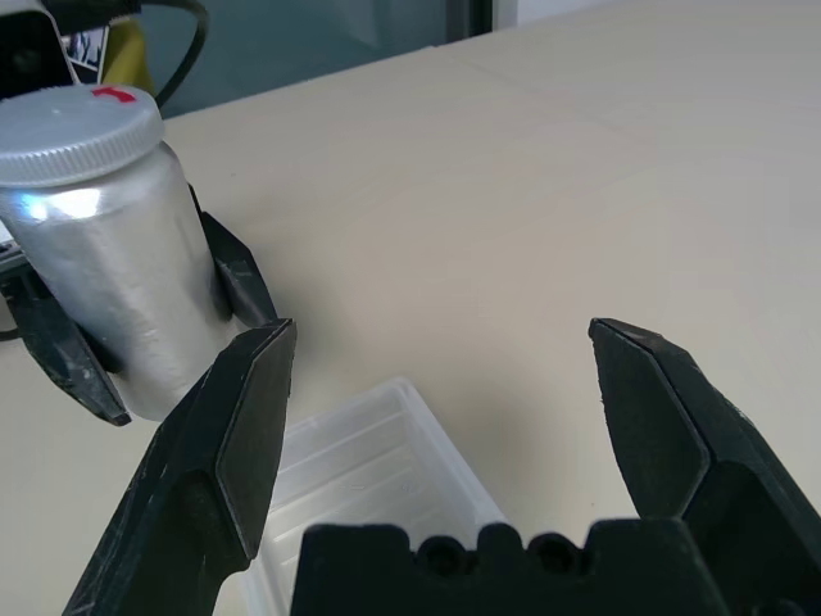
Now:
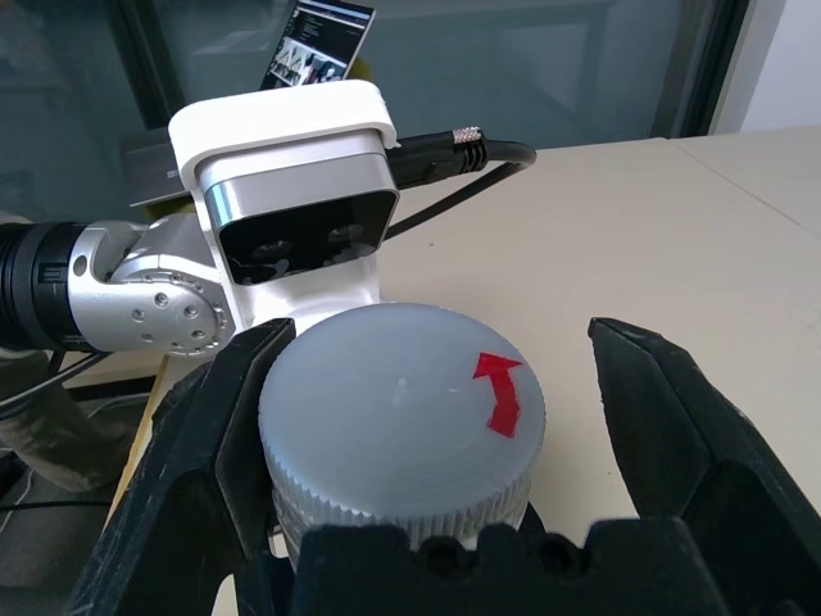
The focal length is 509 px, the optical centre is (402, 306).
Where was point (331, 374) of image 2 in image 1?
[36, 131]
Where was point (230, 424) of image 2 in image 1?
on the gripper
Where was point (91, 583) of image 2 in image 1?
on the gripper
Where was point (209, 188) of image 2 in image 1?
out of view
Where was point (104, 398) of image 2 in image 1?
out of view
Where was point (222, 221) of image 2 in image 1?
out of view
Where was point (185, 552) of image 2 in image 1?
on the gripper
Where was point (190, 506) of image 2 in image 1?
on the gripper
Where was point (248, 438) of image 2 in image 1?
on the gripper
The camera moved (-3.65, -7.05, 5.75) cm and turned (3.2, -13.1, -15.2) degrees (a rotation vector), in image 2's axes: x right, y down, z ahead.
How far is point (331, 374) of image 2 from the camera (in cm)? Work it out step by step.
In image 1: (36, 131)
Lens distortion: small
Corrected for the turn = (36, 131) rotated by (-3.2, 13.1, 15.2) degrees = (239, 116)
Parallax in y = 116 - 374 = -258 px
Pixels from centre = 116 - 306 = -190 px
Depth = (focal length * move down - pixels from centre * move ahead) / parallax = (509 * (-7.05) - (-190) * 5.75) / (-258) = (-3588.45 - (-1092.5)) / (-258) = -2495.95 / (-258) = 9.7 cm
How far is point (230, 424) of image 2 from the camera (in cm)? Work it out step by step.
In image 1: it moves with the camera, so can't triangulate
Depth ≈ 8.2 cm
